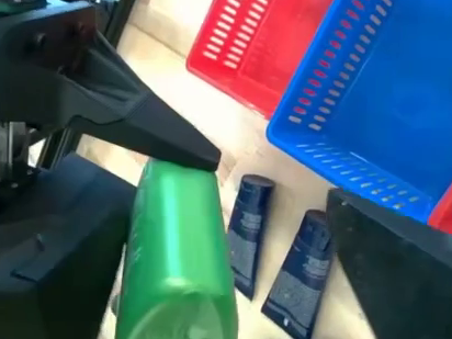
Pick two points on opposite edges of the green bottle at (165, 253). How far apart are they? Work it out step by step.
True span ≈ 2.6 cm
Edges: (126, 253), (228, 253)
Span in pixels = 228 - 126 = 102 px
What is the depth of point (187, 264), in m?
0.078
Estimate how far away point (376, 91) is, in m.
0.252
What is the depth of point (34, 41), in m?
0.109
